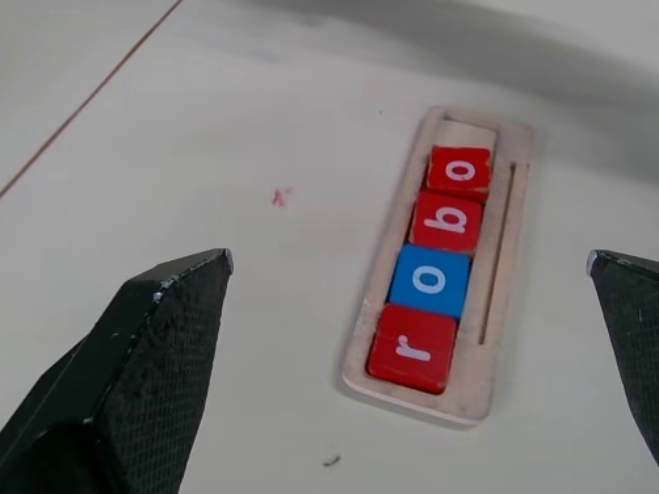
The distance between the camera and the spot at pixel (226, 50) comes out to 0.310 metres.
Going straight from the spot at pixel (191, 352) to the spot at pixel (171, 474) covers 0.018 metres.
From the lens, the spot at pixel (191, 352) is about 0.083 metres away.
